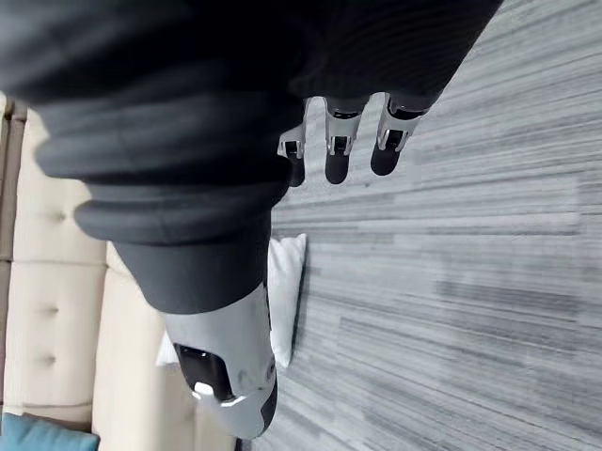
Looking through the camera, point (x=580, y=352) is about 419 mm away.
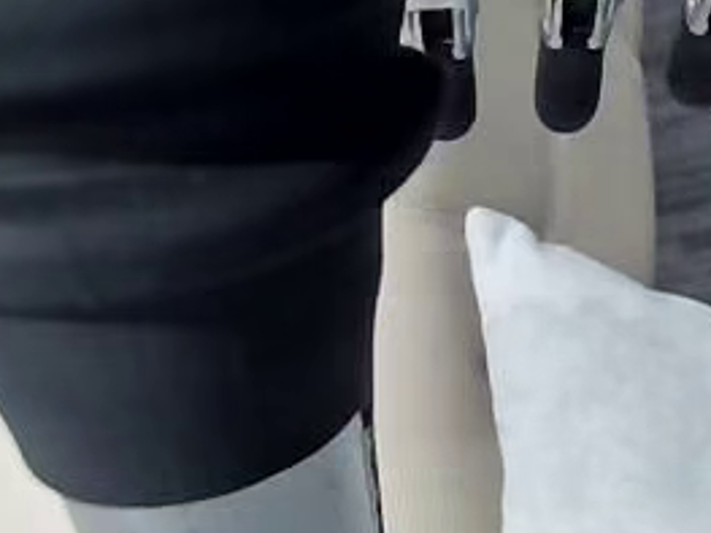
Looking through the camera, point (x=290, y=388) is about 65 mm away.
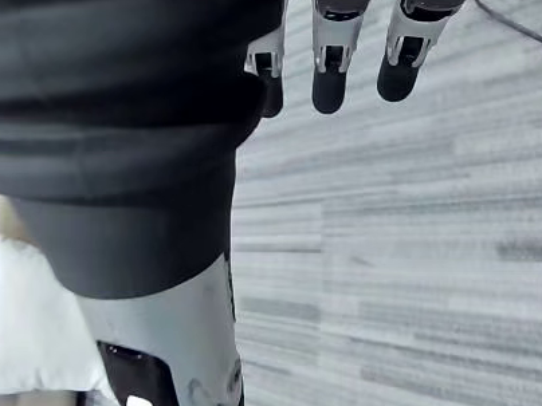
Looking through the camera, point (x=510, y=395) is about 563 mm away.
